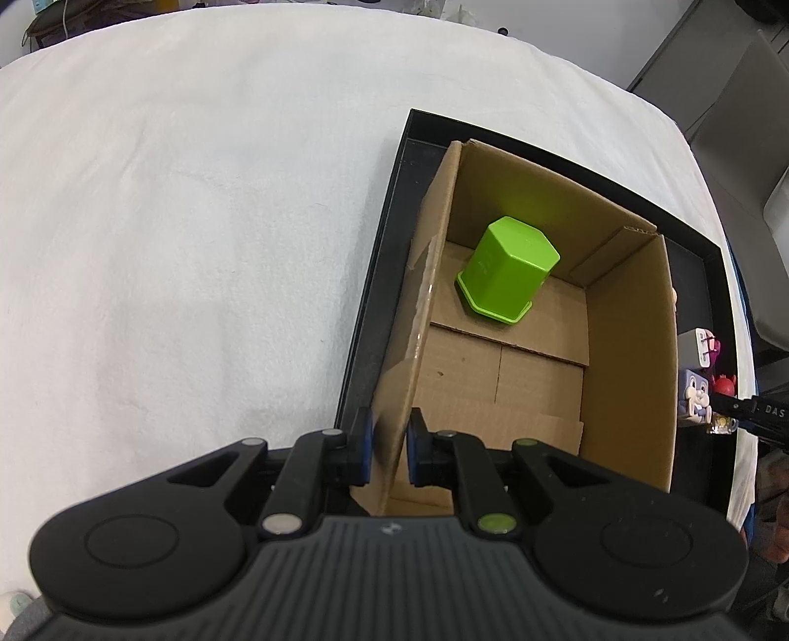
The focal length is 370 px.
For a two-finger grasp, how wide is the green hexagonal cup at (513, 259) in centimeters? 4.6
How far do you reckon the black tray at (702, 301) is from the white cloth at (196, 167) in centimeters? 55.7
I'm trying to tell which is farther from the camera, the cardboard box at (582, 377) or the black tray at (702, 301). black tray
